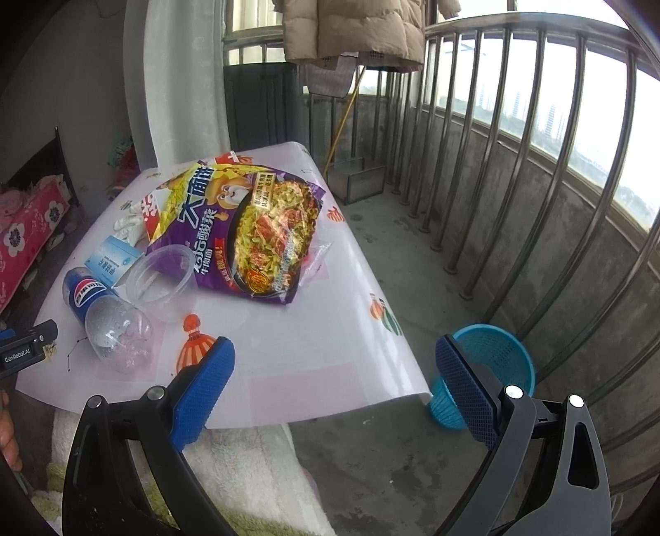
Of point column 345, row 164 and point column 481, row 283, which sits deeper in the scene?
Point column 345, row 164
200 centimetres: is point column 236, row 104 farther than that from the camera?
Nope
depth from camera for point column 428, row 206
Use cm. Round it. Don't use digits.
One hundred eleven centimetres
